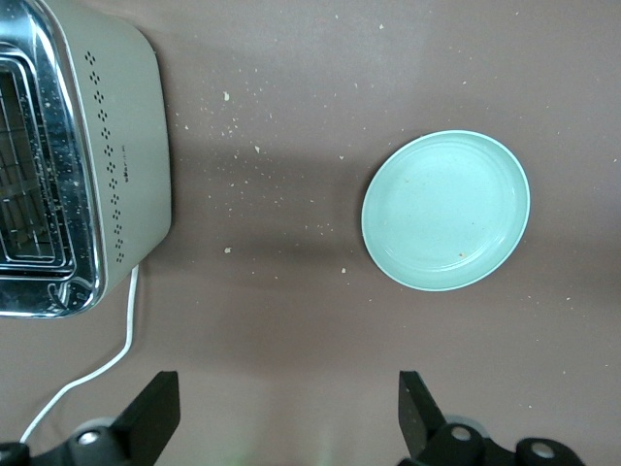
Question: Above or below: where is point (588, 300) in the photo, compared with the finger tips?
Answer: above

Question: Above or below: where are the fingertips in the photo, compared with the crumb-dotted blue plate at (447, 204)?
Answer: below

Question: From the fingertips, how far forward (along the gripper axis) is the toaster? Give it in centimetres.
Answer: 11.2 cm

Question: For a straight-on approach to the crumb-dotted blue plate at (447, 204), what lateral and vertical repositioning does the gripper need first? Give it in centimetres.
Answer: right by 17.4 cm, up by 7.6 cm

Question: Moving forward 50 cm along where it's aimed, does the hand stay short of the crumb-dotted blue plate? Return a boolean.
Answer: false

